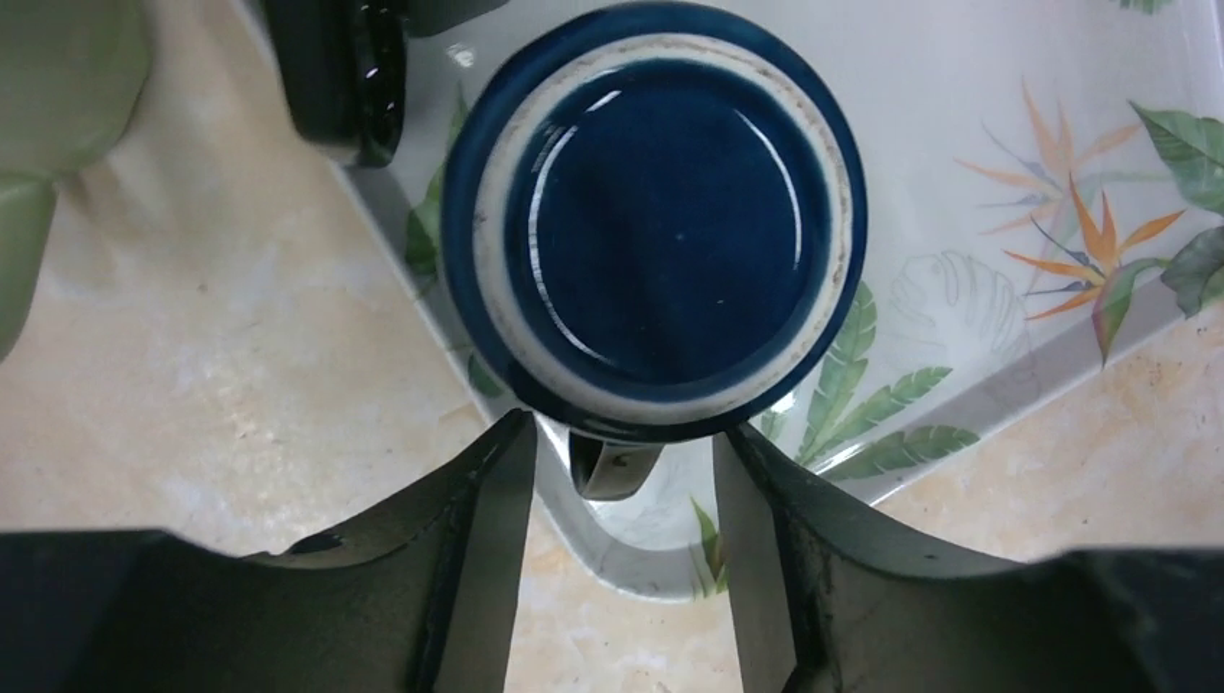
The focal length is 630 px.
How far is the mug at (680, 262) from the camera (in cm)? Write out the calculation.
Real size ~ 7.9 cm
Endpoints: (538, 39), (770, 404)
Size in pixels = sqrt((770 - 538)**2 + (404 - 39)**2) = 432 px
Depth = focal length * real size / size in pixels = 630 * 7.9 / 432 = 11.5 cm
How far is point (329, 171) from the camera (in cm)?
18.2
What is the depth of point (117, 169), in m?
0.171
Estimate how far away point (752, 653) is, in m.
0.104
